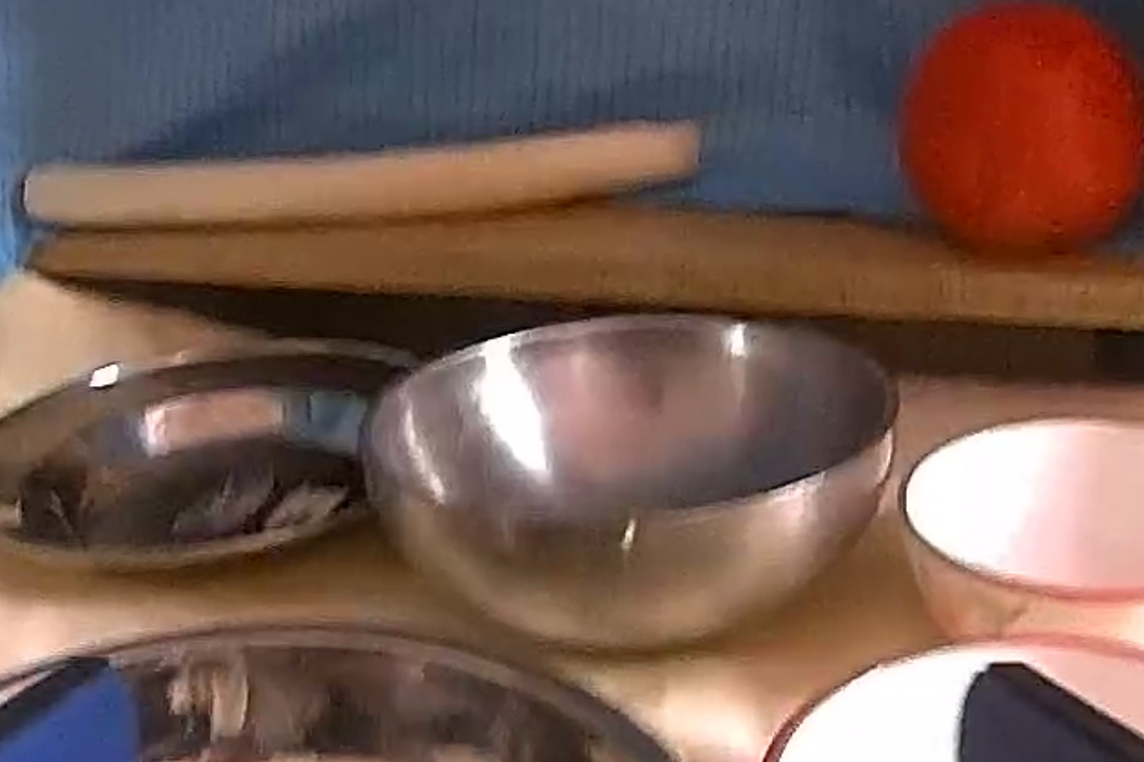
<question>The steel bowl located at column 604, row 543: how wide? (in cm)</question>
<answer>11.3</answer>
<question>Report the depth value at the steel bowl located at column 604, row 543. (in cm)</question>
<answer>27.8</answer>
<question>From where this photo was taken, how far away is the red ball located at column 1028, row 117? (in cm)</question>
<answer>35.0</answer>
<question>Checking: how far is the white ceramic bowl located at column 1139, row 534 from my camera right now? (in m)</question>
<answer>0.320</answer>
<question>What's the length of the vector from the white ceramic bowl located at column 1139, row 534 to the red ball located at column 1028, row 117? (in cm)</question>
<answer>11.7</answer>
